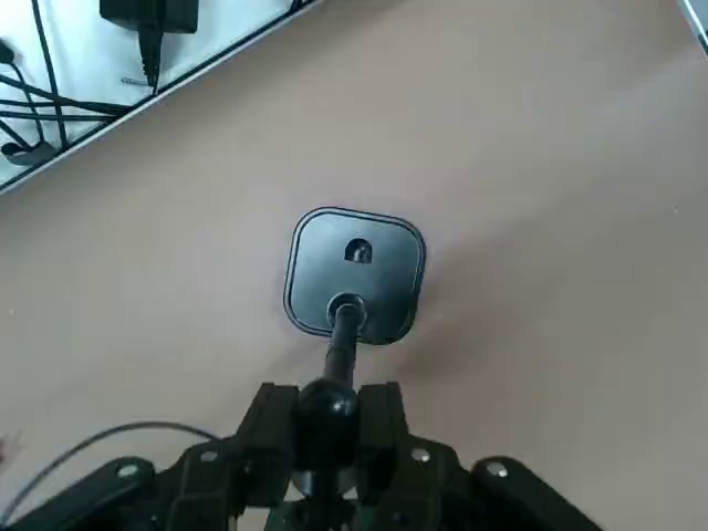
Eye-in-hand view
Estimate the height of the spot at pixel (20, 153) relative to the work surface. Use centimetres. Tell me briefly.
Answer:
It's 0.0 cm up.
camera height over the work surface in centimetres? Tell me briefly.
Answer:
The camera is at 41.4 cm.
